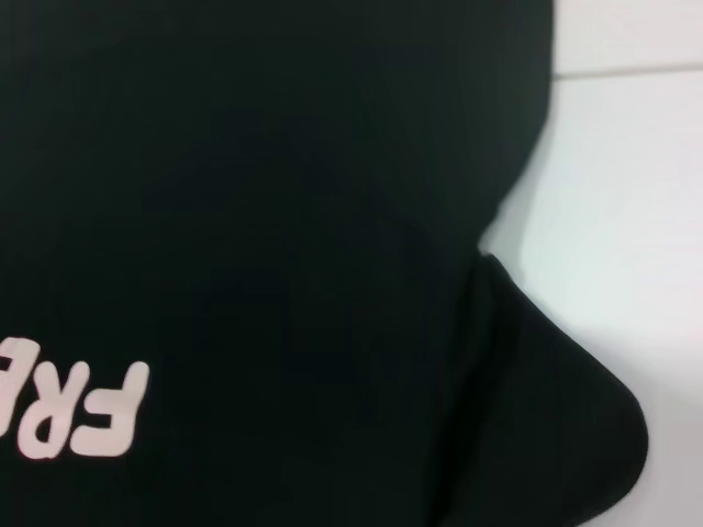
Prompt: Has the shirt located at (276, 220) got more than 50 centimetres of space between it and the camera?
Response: No

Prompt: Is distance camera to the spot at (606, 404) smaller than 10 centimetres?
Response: No

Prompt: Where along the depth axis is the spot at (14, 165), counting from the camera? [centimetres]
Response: That's 45.0 centimetres.

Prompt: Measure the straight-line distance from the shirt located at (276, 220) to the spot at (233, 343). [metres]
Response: It's about 0.070 metres.

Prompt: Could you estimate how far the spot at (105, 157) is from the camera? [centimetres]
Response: About 42.2 centimetres.

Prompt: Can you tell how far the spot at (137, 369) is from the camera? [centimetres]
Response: Around 33.7 centimetres.

